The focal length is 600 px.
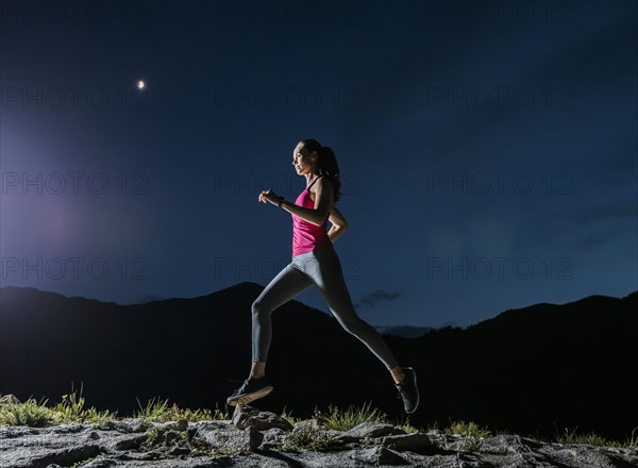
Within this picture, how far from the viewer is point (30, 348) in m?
40.7

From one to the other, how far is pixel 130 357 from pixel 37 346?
6682 mm

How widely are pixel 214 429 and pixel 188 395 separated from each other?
30.4 metres

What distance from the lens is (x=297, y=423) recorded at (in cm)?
647

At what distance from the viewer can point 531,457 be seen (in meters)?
5.46

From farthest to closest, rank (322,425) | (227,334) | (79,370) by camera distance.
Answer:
1. (227,334)
2. (79,370)
3. (322,425)

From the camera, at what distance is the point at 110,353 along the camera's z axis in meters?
40.2

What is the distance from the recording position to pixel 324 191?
6219 millimetres

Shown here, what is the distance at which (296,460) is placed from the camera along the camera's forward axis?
5.00 metres

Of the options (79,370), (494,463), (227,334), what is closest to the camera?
(494,463)

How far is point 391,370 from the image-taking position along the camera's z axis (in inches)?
249

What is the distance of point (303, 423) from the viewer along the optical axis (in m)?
6.28

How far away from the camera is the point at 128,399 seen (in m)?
33.4

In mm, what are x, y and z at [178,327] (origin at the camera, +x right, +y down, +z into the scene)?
(-10580, 6987, 45156)

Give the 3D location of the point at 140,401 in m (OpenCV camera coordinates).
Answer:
(-2.11, 1.98, 7.11)

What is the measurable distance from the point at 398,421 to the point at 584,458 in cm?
218

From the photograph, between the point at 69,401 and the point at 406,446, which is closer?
the point at 406,446

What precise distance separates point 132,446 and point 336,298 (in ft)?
7.58

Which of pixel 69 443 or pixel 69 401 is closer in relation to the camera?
pixel 69 443

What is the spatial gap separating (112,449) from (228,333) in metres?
39.4

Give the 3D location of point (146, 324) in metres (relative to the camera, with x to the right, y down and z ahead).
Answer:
(-12.89, 6.78, 44.88)

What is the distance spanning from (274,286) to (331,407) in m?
1.54
